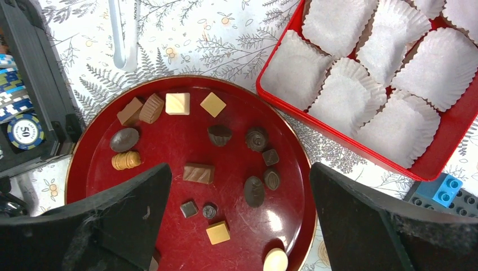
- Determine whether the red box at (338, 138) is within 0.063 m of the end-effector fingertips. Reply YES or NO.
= NO
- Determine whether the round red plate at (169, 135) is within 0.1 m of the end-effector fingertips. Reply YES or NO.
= NO
